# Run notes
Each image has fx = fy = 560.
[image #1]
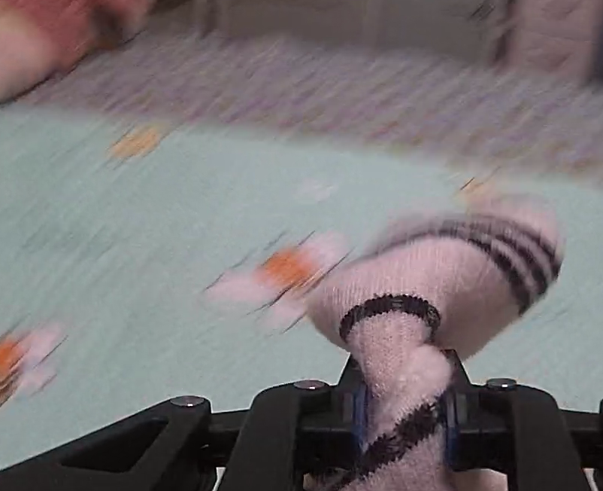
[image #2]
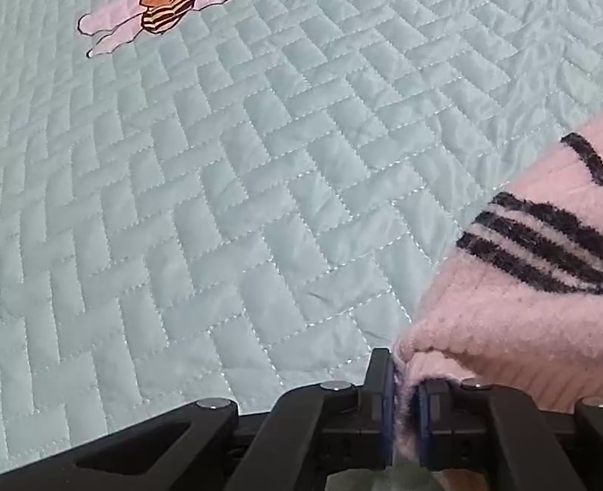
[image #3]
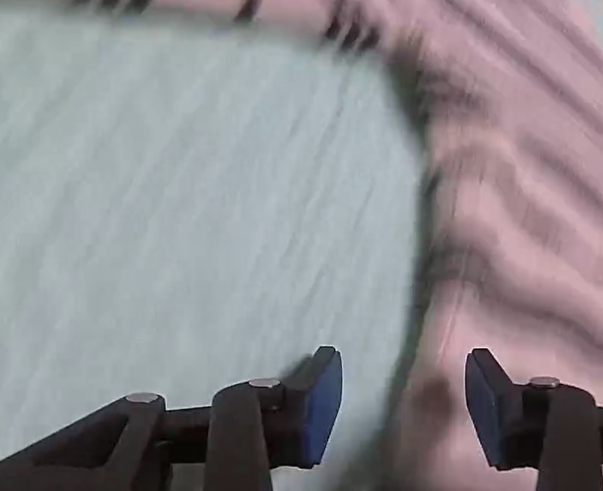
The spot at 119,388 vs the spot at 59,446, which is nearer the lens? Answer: spot at 59,446
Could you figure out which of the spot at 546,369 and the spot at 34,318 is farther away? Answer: spot at 546,369
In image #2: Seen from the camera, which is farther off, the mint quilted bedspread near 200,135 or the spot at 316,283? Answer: mint quilted bedspread near 200,135
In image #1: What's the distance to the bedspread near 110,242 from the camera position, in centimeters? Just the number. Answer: 66.3
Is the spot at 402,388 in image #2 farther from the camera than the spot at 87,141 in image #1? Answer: no
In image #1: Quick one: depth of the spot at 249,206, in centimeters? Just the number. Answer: 76.0
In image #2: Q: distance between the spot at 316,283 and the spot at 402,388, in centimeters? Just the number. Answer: 6.2
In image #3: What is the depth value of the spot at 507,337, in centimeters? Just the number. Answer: 18.5
